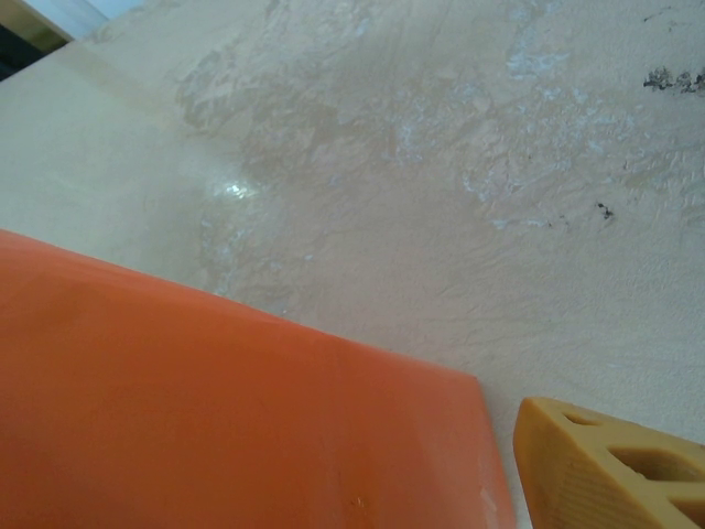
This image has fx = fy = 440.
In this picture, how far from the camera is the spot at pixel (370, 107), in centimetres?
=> 28.3 cm
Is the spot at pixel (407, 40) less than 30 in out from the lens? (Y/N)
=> Y
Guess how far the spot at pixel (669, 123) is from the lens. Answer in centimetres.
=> 20.4 cm
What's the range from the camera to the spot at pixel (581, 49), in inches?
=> 9.2 in
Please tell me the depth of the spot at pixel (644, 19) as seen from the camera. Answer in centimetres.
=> 22.3 cm
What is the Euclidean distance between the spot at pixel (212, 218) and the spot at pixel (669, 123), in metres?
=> 0.280 m
